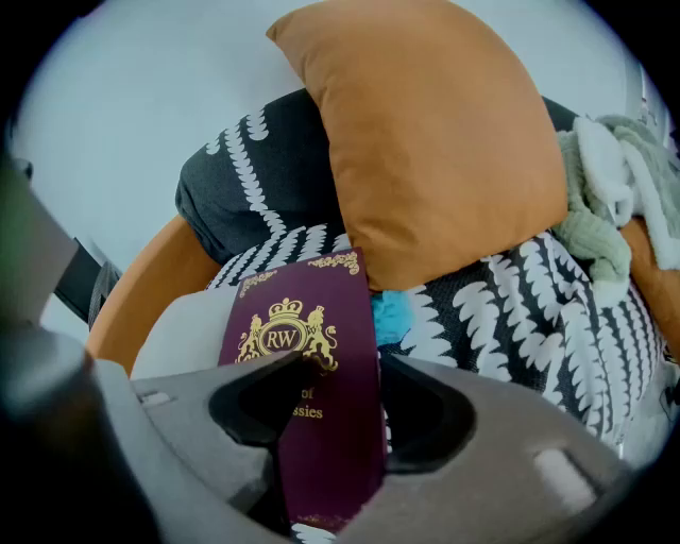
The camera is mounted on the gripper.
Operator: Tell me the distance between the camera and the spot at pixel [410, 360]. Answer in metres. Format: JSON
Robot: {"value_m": 0.086}
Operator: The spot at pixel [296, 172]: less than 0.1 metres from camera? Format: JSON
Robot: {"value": false}
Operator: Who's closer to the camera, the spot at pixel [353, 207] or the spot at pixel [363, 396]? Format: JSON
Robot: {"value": "spot at pixel [363, 396]"}
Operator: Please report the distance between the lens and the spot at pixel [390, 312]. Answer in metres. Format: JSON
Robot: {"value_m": 0.141}
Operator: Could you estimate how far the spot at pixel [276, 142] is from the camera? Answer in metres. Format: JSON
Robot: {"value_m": 0.259}
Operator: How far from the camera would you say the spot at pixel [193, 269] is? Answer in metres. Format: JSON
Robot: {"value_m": 0.335}
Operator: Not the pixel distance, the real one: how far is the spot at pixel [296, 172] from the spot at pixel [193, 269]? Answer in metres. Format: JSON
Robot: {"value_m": 0.359}
